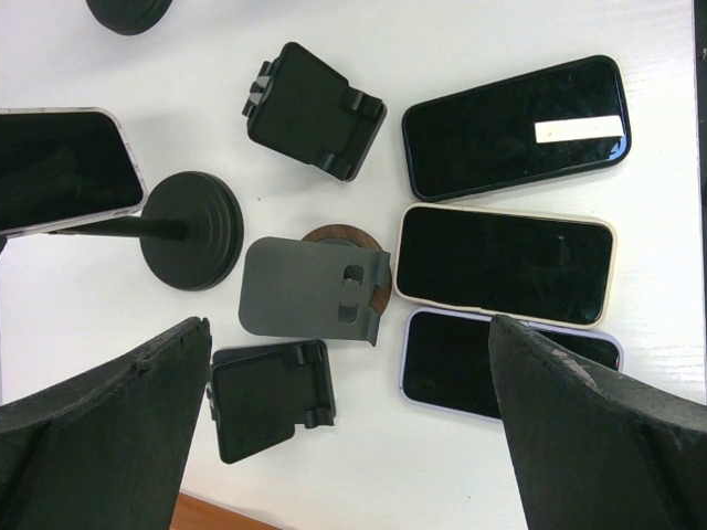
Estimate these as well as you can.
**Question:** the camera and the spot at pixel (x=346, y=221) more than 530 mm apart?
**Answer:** no

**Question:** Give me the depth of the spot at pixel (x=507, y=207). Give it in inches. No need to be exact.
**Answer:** It's 14 in away.

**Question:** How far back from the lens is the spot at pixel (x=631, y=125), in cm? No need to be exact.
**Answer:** Approximately 32 cm.

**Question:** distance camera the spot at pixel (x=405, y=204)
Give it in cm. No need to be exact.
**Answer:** That's 38 cm.

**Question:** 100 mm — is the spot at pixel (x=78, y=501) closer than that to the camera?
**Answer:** yes

